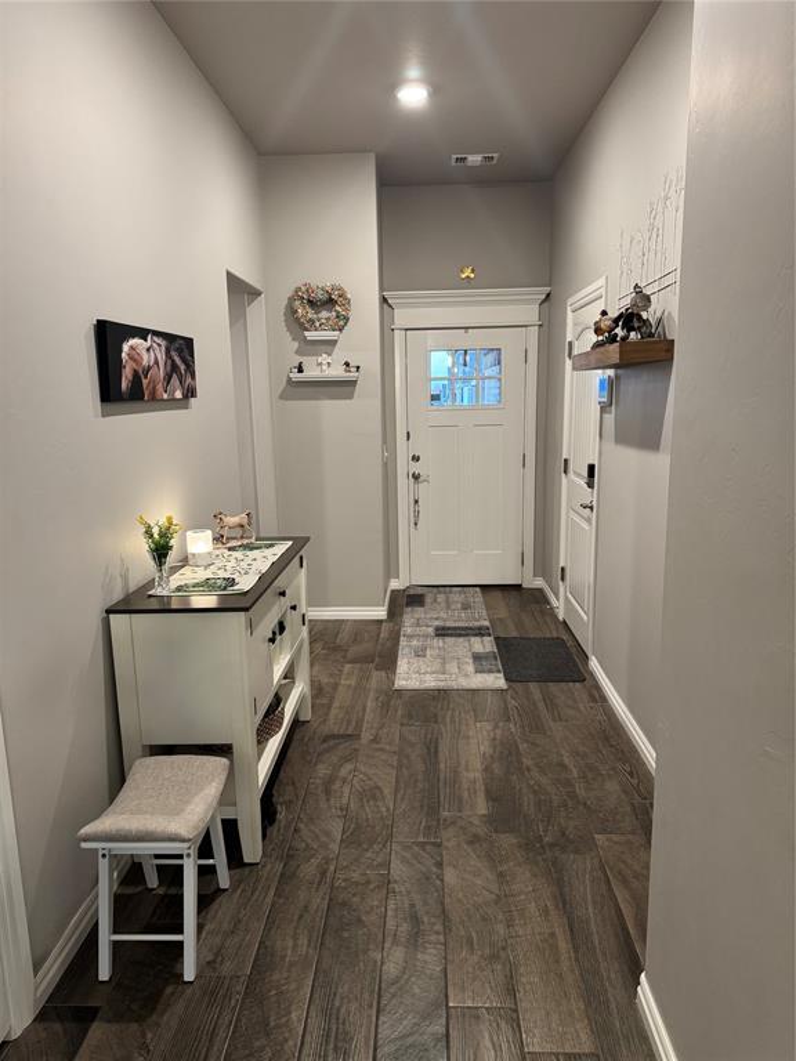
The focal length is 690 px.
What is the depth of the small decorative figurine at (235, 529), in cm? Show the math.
Edge pixels: (213, 532), (254, 532)
Physical size ≈ 17.8 cm
Size in pixels = 254 - 213 = 41 px
Distance = focal length × physical size / size in pixels = 690 × 17.8 / 41 = 299.6 cm
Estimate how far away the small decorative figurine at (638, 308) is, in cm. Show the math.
Edge pixels: (636, 283), (639, 339)
Physical size ≈ 21.8 cm
Size in pixels = √((639 - 636)² + (339 - 283)²) = 56 px
Distance = focal length × physical size / size in pixels = 690 × 21.8 / 56 = 268.6 cm
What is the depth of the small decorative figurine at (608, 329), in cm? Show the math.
Edge pixels: (605, 309), (605, 345)
Physical size ≈ 15.3 cm
Size in pixels = 345 - 309 = 36 px
Distance = focal length × physical size / size in pixels = 690 × 15.3 / 36 = 293.2 cm
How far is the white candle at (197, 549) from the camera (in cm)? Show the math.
Edge pixels: (199, 529), (199, 566)
Physical size ≈ 14.1 cm
Size in pixels = 566 - 529 = 37 px
Distance = focal length × physical size / size in pixels = 690 × 14.1 / 37 = 262.9 cm
